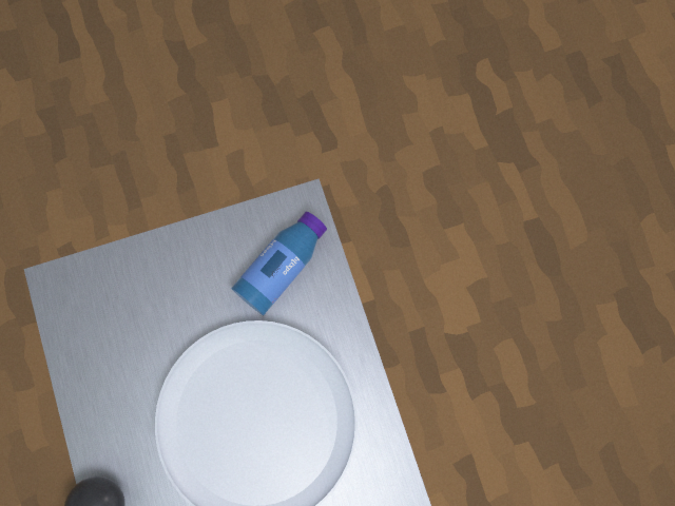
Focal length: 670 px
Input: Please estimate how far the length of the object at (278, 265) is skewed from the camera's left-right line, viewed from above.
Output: 51°
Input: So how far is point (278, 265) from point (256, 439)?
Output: 17.9 centimeters
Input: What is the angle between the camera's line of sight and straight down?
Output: 12°
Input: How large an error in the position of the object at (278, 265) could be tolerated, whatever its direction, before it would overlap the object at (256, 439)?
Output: 0.5 centimeters
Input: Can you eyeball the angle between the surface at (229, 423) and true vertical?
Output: 90°
